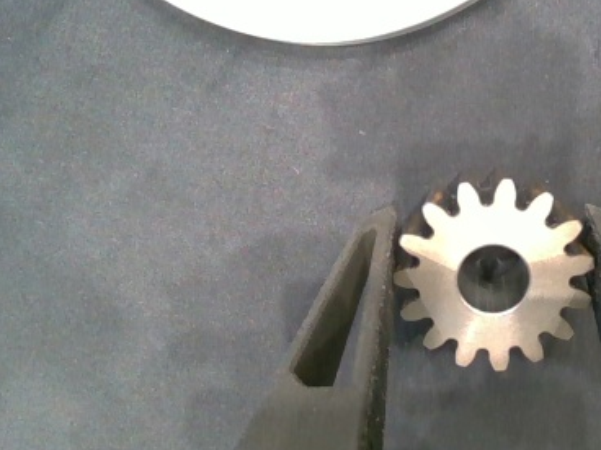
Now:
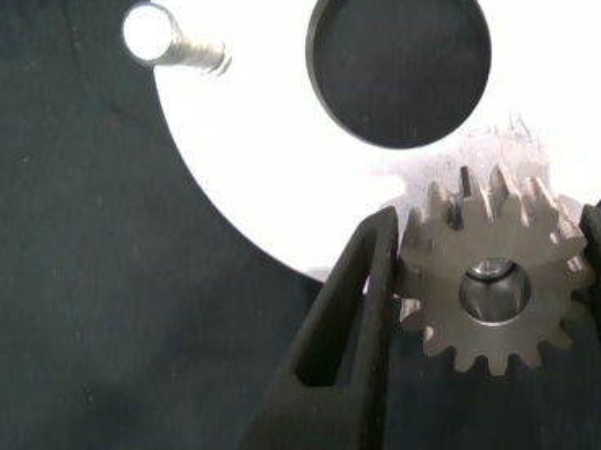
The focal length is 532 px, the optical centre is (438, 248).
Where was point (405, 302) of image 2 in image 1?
on the gripper
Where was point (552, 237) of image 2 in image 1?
moved
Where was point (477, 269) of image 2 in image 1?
moved
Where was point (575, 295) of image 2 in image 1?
on the gripper
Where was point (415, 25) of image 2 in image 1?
out of view
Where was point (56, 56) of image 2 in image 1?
out of view
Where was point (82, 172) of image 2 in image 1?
out of view
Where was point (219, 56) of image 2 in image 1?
out of view
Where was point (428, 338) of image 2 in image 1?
on the gripper
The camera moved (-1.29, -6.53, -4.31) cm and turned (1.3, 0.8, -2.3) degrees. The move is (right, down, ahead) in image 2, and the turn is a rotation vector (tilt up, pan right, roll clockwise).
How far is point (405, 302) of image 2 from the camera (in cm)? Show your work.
Match in image 1: it moves with the camera, so can't triangulate
Estimated depth ≈ 11.7 cm
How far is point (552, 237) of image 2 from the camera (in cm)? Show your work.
Match in image 1: it moved, so can't triangulate
Estimated depth ≈ 10.6 cm
